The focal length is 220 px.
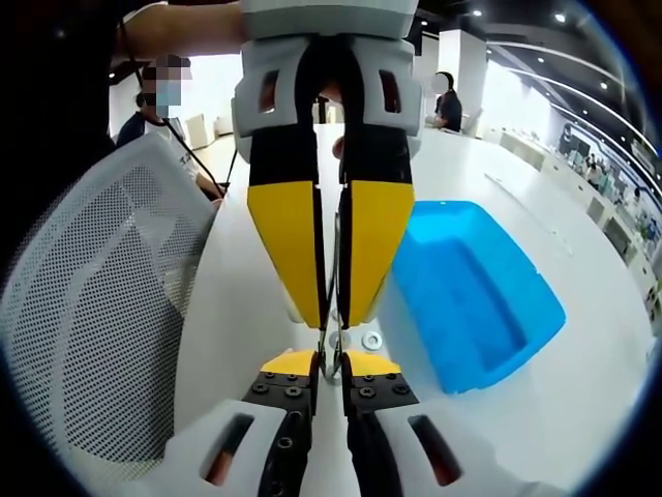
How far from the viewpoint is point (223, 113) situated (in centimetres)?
335.5

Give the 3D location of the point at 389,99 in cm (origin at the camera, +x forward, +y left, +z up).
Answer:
(6.7, -2.1, 5.9)

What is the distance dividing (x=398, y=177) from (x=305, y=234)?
0.111 feet

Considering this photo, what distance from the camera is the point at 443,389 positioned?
0.120 meters

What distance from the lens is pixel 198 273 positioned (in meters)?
0.198

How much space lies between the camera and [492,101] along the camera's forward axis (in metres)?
2.379

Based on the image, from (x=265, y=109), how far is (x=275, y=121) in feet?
0.034

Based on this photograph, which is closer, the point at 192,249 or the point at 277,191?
the point at 277,191

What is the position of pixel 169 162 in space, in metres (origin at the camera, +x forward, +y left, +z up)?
(0.207, 0.214, 0.118)

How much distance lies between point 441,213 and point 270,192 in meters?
0.194

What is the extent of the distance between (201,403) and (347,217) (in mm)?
160

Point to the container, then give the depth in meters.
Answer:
(476,300), 0.172 meters

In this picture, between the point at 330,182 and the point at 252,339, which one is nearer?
the point at 252,339

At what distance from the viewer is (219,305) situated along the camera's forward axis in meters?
0.172

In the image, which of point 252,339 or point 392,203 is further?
point 252,339

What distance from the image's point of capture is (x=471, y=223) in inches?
8.35

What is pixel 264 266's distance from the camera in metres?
0.207

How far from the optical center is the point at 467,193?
337 mm
